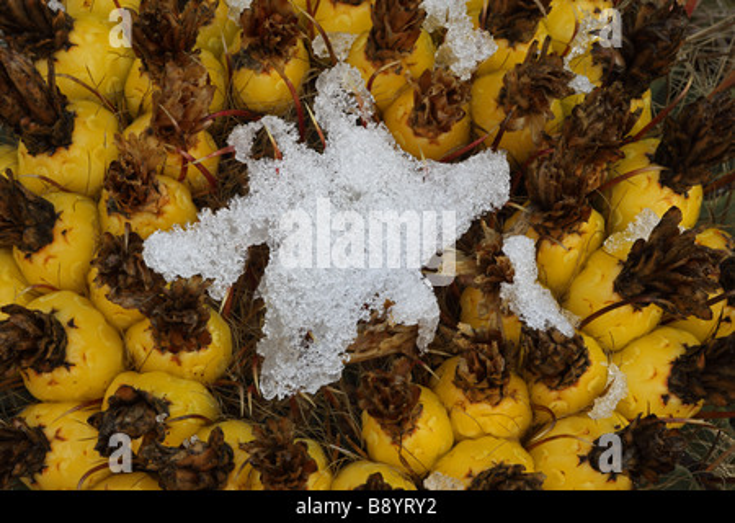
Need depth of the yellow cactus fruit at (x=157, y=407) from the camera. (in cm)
24.6 cm
